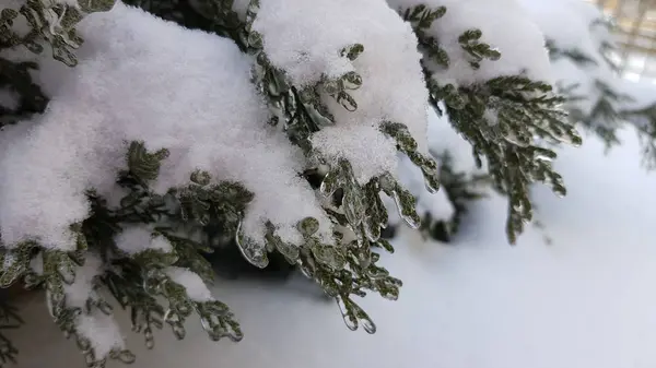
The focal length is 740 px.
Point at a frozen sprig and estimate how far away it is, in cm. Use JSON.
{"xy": [512, 135], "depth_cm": 39.3}
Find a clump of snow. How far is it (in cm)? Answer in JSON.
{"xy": [361, 145], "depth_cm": 33.1}
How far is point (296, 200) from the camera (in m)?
0.337
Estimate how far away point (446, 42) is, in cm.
40.3
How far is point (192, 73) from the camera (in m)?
0.358
